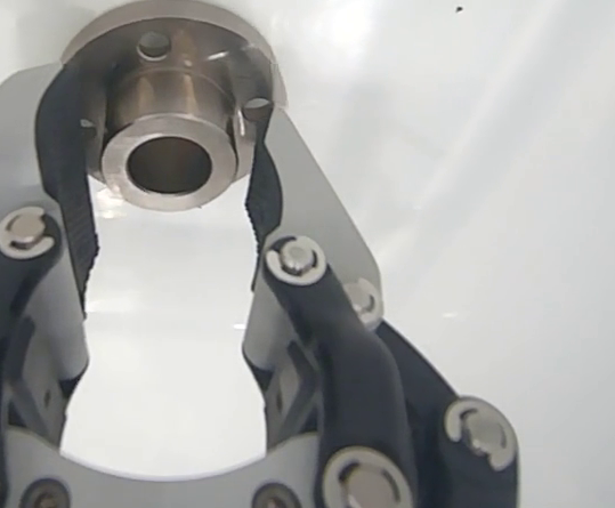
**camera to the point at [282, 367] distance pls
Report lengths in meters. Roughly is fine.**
Somewhere near 0.09 m.

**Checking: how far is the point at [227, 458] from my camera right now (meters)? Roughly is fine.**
Somewhere near 0.34 m.

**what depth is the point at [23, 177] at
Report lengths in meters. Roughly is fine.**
I'd estimate 0.09 m.

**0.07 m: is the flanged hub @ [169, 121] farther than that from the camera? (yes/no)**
Yes.

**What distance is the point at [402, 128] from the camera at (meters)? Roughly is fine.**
That's 0.15 m.

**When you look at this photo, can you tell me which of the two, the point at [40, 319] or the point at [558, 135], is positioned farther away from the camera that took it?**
That would be the point at [558, 135].

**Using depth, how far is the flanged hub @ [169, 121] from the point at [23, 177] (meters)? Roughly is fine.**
About 0.04 m.

